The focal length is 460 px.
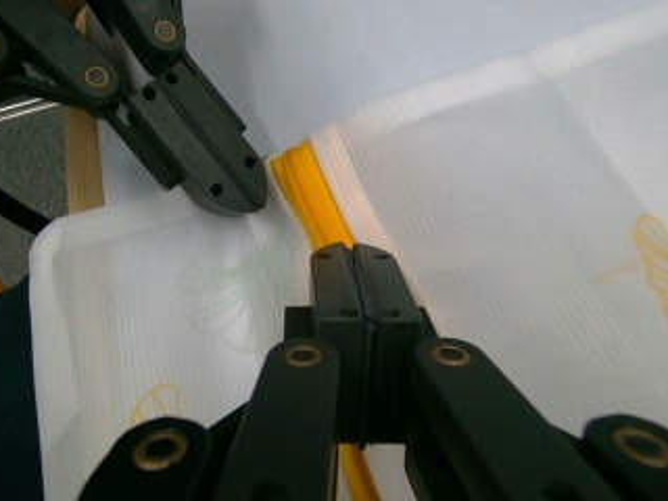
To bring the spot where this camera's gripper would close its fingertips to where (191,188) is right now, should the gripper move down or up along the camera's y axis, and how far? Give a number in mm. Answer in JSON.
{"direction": "up", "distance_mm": 22}

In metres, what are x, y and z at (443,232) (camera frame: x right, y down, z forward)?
(0.029, -0.005, 0.123)

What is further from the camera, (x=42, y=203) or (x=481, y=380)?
(x=42, y=203)

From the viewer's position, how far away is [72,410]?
111 millimetres

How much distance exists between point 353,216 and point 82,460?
0.092m

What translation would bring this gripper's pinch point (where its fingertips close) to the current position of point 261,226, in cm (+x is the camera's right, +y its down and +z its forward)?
(-2.4, -1.3, 1.8)

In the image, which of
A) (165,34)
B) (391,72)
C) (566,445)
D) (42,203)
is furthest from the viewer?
(42,203)

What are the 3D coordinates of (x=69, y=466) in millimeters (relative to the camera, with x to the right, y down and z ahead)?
(-63, 52, 104)

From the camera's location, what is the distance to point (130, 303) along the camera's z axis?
12.3cm

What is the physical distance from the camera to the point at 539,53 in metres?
0.154

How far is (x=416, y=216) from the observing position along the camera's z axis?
125mm

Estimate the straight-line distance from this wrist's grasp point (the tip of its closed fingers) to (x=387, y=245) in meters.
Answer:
0.018

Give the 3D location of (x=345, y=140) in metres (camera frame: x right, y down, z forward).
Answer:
(0.003, -0.033, 0.137)

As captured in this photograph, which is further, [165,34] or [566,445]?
[165,34]

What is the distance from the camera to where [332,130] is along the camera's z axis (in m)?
0.140

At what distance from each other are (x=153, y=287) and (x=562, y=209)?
0.367ft

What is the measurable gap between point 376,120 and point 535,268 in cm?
6.5

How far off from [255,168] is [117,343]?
0.059 m

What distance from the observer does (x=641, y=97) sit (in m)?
0.135

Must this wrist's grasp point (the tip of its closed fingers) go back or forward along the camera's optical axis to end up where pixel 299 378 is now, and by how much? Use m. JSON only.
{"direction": "back", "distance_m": 0.052}

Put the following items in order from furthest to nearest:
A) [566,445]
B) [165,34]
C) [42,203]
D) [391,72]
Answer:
1. [42,203]
2. [391,72]
3. [165,34]
4. [566,445]

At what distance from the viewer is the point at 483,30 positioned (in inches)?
6.37

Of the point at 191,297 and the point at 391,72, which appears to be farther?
the point at 391,72

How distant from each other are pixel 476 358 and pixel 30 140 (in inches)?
45.24

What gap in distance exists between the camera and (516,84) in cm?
14.6

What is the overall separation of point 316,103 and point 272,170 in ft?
0.108

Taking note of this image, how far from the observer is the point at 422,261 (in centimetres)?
12.1
